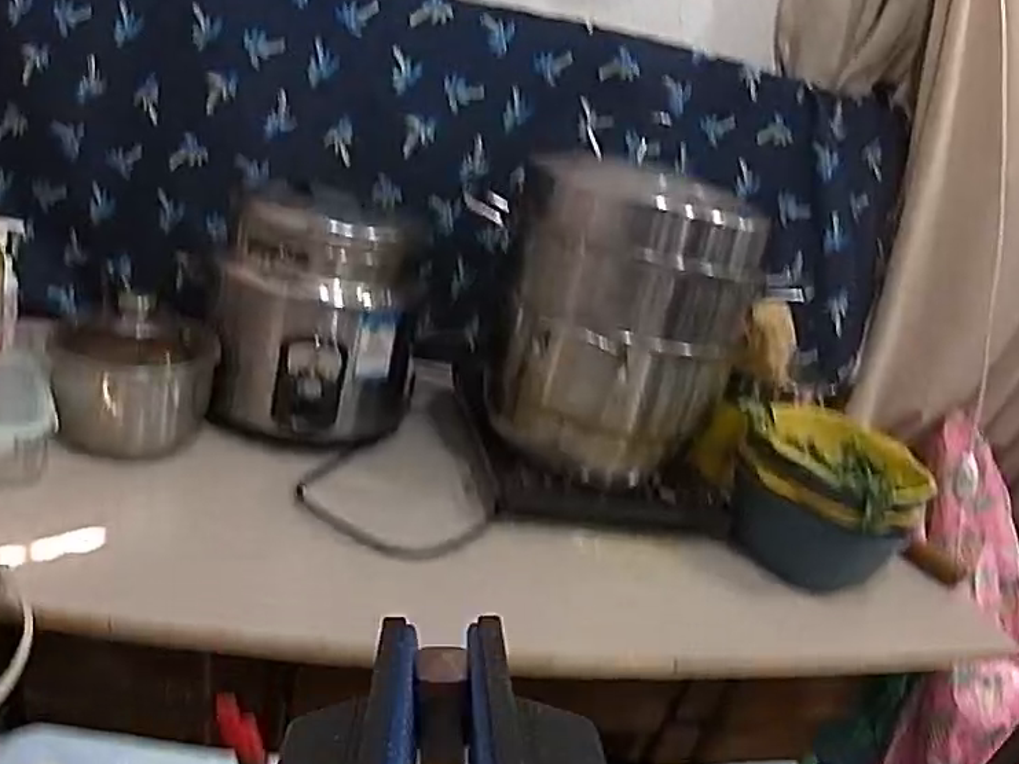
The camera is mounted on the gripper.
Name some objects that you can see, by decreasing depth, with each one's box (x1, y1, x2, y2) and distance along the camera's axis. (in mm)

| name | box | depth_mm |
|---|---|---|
| silver rice cooker | [210, 186, 424, 444] | 855 |
| stainless steel pot | [488, 157, 769, 484] | 798 |
| stainless steel pot | [50, 294, 220, 459] | 796 |

